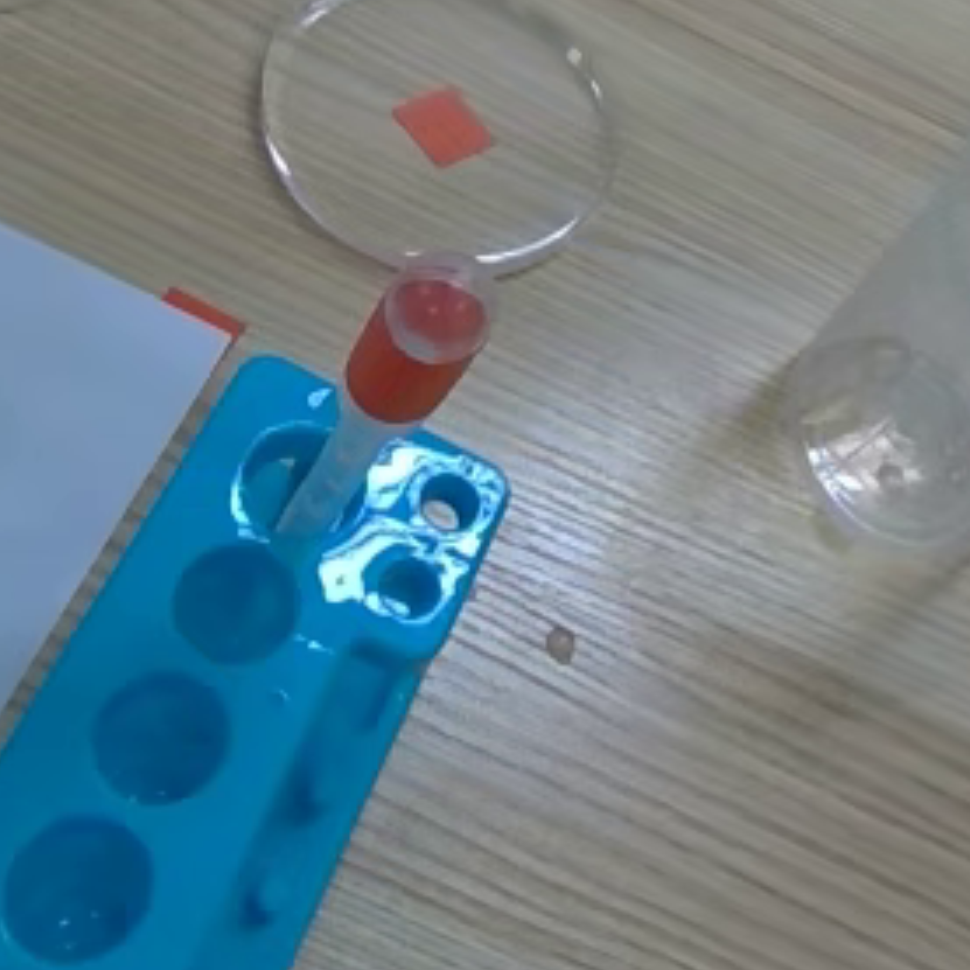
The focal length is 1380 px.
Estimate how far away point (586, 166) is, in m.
0.364
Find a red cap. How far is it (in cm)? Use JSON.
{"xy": [414, 355], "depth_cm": 14.9}
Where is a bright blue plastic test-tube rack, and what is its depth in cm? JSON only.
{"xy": [159, 838], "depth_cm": 19.1}
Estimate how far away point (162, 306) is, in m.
0.307
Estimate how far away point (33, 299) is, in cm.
29.7
